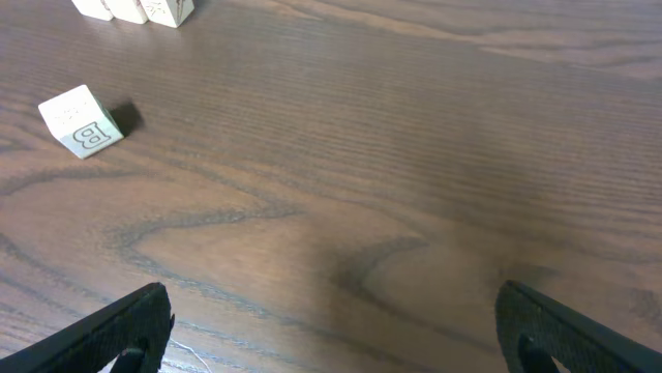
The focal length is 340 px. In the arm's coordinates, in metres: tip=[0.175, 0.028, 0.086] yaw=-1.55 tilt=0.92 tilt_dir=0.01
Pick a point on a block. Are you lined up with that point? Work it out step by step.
Block: pixel (81, 124)
Where the gripper would land if it went straight down: (325, 335)
Gap right in the picture ≈ -0.156 m
Gap up in the picture ≈ 0.116 m
Picture right, in the arm's axes = (cos(yaw), sin(yaw)) = (cos(-1.55), sin(-1.55)) = (0.021, -1.000)
Picture up, in the arm's axes = (-sin(yaw), cos(yaw)) = (1.000, 0.021)
Move = gap right × picture right + gap up × picture up = -0.156 × (0.021, -1.000) + 0.116 × (1.000, 0.021) = (0.113, 0.158) m
New position = tip + move = (0.175, 0.028) + (0.113, 0.158) = (0.288, 0.186) m
Distance to move = √(0.113² + 0.158²) = 0.194 m
Lined up (within 0.02 m)? 0.194 ≥ 0.02, so no
